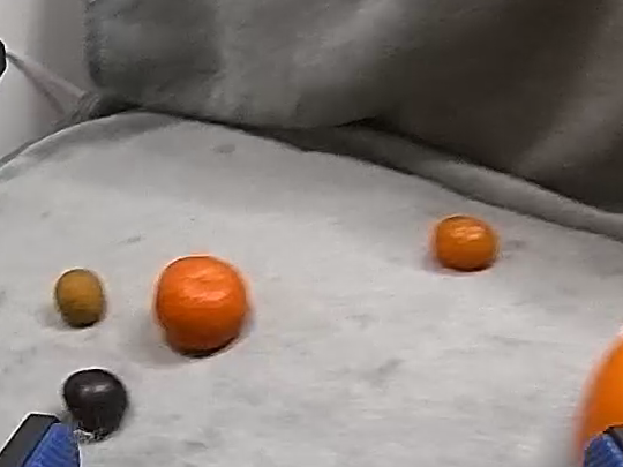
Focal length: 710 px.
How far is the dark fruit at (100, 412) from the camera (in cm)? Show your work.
Actual span ≈ 2.9 cm
Edge pixels: (87, 369), (108, 438)
Span in pixels = √((108 − 87)² + (438 − 369)²) = 72 px
Depth = focal length × actual span / span in pixels = 710 × 2.9 / 72 = 28.6 cm
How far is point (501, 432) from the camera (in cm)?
24.5
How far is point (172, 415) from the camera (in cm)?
27.3
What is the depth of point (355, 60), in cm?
35.2
